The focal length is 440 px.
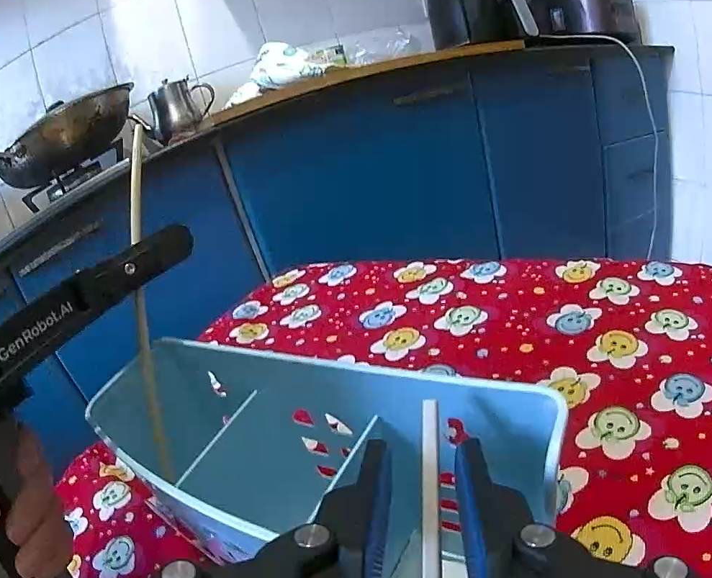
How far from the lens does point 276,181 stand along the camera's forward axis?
0.669 m

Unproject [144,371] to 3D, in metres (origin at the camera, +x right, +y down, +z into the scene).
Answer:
(-0.104, 0.036, 0.194)

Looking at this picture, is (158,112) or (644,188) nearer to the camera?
(158,112)

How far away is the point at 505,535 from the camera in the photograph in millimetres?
73

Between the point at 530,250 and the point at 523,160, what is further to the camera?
the point at 530,250

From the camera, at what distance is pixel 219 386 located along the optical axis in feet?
0.658

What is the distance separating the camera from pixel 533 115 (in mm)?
829

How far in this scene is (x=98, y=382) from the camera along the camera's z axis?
633mm

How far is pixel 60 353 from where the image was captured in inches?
23.29

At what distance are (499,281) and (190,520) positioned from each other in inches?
12.28

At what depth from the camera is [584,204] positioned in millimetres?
973

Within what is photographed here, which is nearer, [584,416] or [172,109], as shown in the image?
[584,416]

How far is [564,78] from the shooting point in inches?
32.61

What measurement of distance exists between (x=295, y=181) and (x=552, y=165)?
579mm

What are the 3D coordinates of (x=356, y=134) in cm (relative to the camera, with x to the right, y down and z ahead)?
(-0.5, -25.3, 69.6)

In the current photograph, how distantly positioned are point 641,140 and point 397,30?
76.5cm

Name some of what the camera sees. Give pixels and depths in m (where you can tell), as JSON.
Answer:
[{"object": "light blue utensil holder", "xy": [491, 410], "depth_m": 0.122}, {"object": "white chopstick", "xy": [431, 525]}, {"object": "red flower-print cloth", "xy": [671, 381], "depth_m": 0.207}, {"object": "bamboo chopstick", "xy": [142, 323]}]

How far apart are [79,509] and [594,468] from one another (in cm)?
36.0
